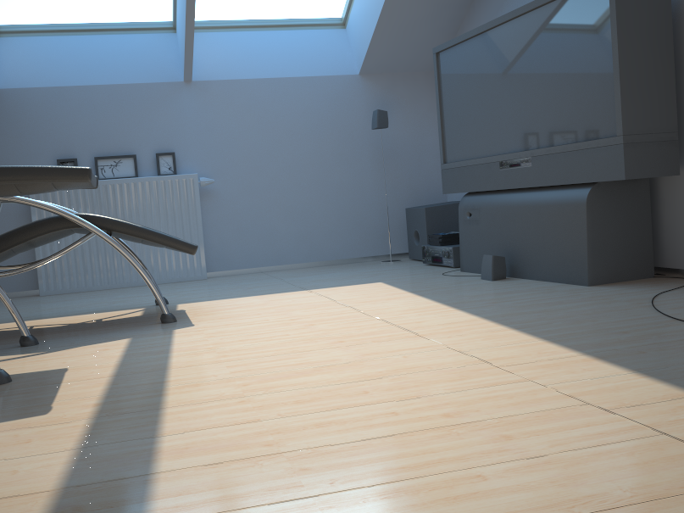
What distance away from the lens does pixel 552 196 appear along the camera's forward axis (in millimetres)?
3878

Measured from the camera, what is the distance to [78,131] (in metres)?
5.45

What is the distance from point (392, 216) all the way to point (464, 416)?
4.51 meters

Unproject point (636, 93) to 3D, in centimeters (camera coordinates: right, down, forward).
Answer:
(131, -73, 341)

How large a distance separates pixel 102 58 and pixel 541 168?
11.3 feet

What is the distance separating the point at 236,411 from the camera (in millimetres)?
1872

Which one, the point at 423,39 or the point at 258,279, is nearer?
the point at 258,279

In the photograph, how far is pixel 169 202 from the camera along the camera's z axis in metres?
5.53

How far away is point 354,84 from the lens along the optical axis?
6008 mm

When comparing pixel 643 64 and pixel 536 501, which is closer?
pixel 536 501

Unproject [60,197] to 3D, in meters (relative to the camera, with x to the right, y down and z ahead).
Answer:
(-2.02, -0.42, 5.32)

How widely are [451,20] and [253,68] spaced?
60.9 inches

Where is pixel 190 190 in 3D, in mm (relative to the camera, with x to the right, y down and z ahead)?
(-1133, -493, 5568)

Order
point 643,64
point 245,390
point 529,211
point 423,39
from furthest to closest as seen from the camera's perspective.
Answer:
point 423,39, point 529,211, point 643,64, point 245,390

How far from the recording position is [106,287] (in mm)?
5436

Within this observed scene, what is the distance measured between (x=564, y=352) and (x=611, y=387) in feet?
1.38

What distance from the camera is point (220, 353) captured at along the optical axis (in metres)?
2.66

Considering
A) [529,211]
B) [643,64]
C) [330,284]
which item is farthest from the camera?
[330,284]

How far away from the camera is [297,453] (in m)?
1.52

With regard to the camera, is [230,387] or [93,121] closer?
[230,387]

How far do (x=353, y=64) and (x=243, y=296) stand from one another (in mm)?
2553

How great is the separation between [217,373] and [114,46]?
13.5ft

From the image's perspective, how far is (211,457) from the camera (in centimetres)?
154
